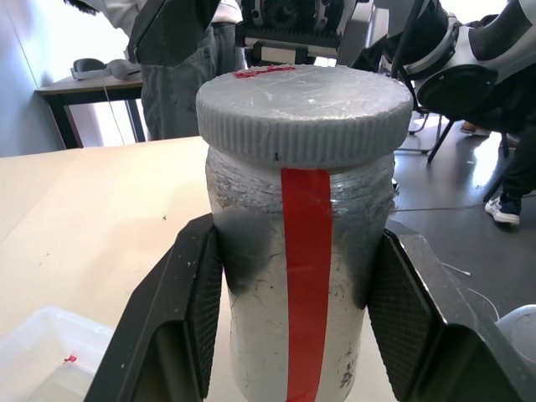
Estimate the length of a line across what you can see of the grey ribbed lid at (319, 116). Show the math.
True span ≈ 4.3 cm
Endpoints: (198, 116), (409, 116)
Apparent span = 409 - 198 = 211 px
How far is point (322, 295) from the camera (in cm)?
7.5
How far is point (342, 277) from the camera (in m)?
0.07
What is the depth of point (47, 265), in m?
0.34
